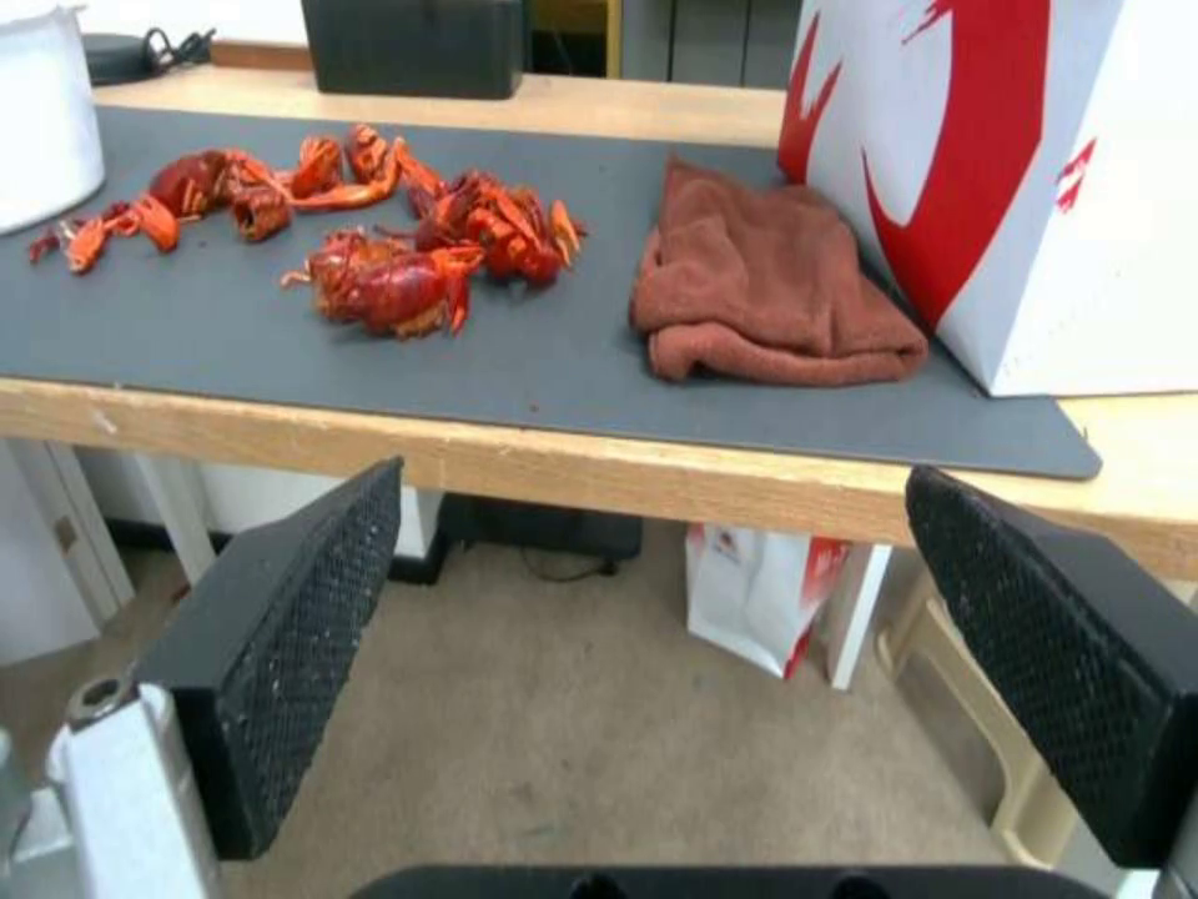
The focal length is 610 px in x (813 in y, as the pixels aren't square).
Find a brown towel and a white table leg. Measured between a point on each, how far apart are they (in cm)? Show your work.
Brown towel: at (750, 289), depth ≈ 30.4 cm
White table leg: at (855, 601), depth ≈ 109.9 cm
Gap across the image ≈ 46.4 cm
Depth gap = 109.9 - 30.4 = 79.5 cm
Straight-line distance = sqrt(gap across the image^2 + depth gap^2) = sqrt(46.4^2 + 79.5^2) = 92.1 cm
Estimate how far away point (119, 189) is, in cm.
45.5
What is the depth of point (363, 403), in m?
0.268
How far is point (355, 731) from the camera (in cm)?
109.7
